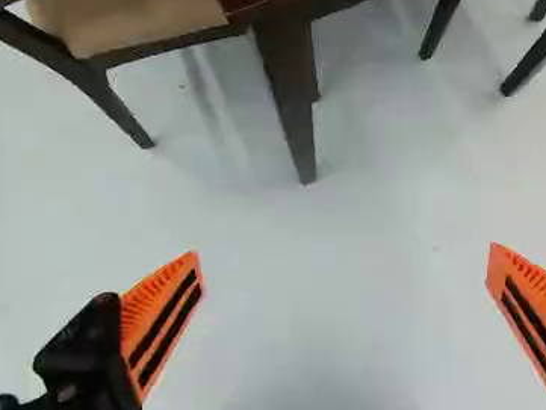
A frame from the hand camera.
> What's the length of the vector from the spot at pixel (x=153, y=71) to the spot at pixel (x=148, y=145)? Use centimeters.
Straight-line distance, the spot at pixel (x=153, y=71) to the spot at pixel (x=148, y=145): 22.4 centimeters.
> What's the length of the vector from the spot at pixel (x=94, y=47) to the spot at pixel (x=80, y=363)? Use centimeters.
Straight-line distance, the spot at pixel (x=94, y=47) to the spot at pixel (x=80, y=363): 71.0 centimeters.
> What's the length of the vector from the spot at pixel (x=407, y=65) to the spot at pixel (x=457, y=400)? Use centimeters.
Straight-line distance, the spot at pixel (x=407, y=65) to the spot at pixel (x=457, y=400): 90.8 centimeters.
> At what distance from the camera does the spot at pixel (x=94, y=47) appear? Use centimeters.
In camera coordinates, the spot at pixel (x=94, y=47) has a depth of 70.1 centimeters.
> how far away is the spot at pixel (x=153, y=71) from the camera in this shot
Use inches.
Along the camera's viewing axis, the spot at pixel (x=153, y=71) is 43.3 inches out.
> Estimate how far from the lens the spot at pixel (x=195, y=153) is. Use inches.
Looking through the camera, the spot at pixel (x=195, y=153) is about 40.7 inches away.
